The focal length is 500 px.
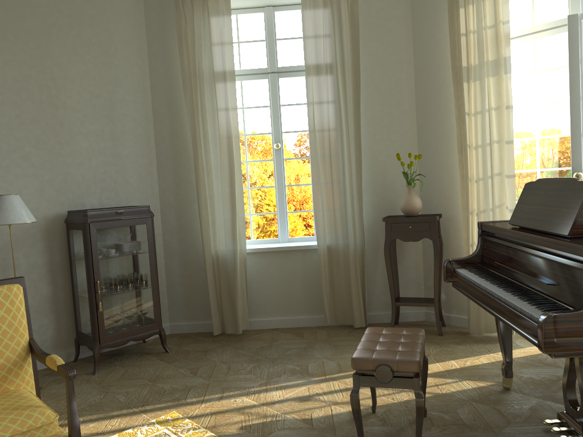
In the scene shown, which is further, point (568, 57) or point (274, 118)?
point (274, 118)

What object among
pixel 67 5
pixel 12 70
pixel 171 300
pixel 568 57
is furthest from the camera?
pixel 171 300

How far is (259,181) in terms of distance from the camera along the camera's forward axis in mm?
5526

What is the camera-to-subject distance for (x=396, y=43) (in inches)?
199

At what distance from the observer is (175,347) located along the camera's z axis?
4.86 metres

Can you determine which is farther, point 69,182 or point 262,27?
point 262,27

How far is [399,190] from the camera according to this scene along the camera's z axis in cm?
516

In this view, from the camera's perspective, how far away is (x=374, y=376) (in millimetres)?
2666

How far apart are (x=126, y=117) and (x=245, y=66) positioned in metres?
1.37

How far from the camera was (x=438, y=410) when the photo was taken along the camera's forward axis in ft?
10.5

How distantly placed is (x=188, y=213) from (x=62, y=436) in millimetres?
3130

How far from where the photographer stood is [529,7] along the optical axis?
452 cm

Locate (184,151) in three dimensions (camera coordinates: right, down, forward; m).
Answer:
(-1.10, -0.70, 5.21)

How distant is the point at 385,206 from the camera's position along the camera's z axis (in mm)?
5180

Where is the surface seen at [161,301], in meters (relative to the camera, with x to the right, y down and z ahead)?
(-1.36, 0.87, 5.29)

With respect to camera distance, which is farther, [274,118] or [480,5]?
[274,118]

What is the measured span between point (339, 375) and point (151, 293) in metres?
1.87

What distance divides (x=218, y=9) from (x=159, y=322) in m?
3.05

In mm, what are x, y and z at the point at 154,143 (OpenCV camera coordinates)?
(-1416, -780, 5220)

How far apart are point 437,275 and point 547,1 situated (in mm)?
2594

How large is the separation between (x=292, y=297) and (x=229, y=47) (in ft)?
8.53

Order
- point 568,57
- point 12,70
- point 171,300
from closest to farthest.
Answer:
point 568,57
point 12,70
point 171,300

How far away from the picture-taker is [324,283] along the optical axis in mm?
5050
